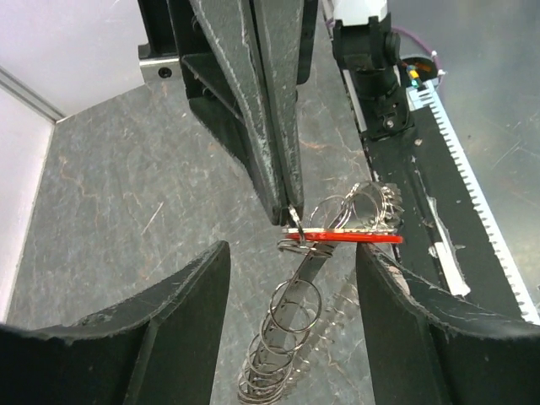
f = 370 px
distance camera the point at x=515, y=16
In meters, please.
Around 0.561 m
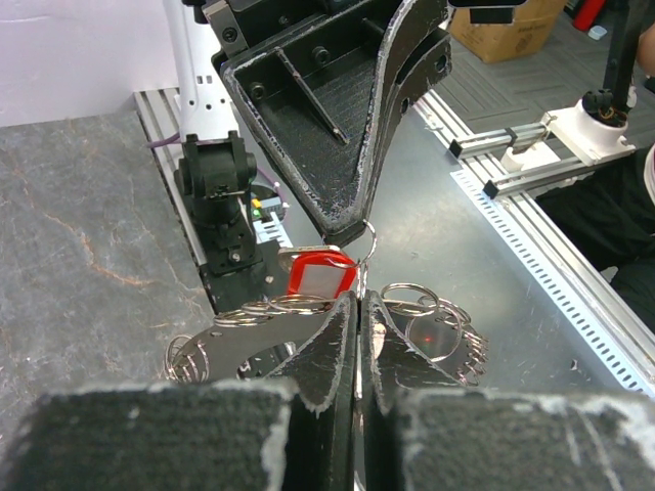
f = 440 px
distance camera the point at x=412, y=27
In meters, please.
Around 0.178 m
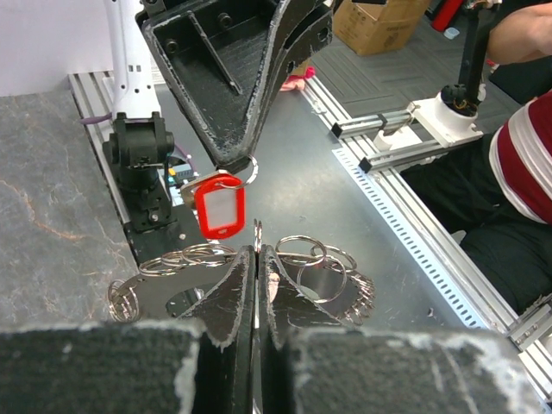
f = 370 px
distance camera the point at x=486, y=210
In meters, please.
Around 0.904 m
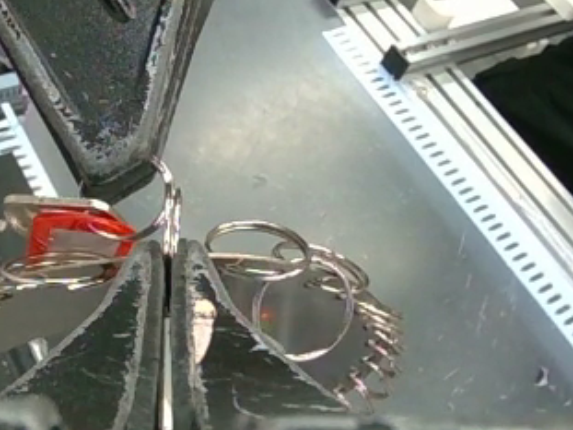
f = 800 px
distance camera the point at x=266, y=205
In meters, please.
Around 0.671 m
